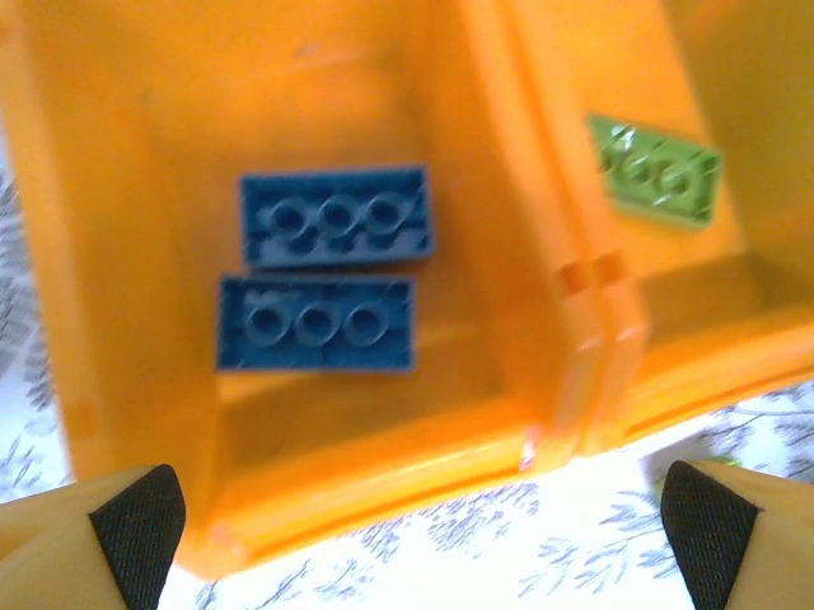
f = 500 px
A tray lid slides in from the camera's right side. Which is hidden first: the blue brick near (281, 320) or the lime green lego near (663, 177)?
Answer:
the lime green lego
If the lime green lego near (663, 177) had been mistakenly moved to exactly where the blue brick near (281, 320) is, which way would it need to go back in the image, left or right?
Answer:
right
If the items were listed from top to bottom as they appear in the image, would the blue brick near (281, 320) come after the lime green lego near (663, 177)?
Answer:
yes
